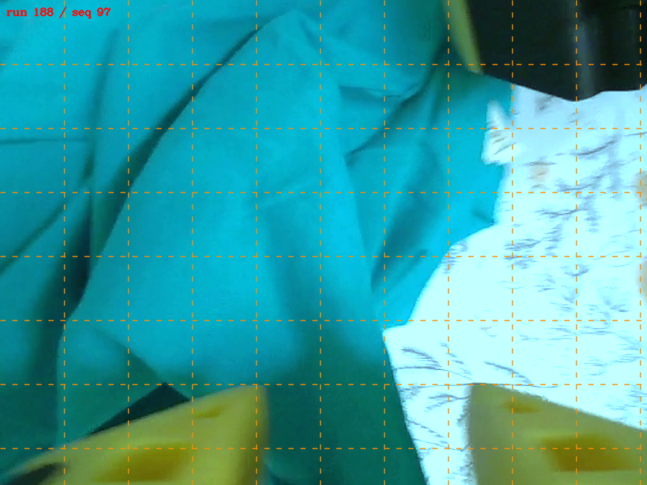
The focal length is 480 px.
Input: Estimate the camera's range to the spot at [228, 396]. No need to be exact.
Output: 87 millimeters.
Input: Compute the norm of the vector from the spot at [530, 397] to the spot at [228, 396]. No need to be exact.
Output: Around 53 millimeters, point to point.
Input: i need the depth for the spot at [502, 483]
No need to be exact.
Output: I'd say 75 millimeters.
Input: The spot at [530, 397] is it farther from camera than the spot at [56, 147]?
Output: No.
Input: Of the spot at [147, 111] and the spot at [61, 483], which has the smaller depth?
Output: I'd say the spot at [61, 483].
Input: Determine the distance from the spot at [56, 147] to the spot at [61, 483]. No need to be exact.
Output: Looks like 173 millimeters.
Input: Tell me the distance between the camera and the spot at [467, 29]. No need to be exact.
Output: About 141 millimeters.
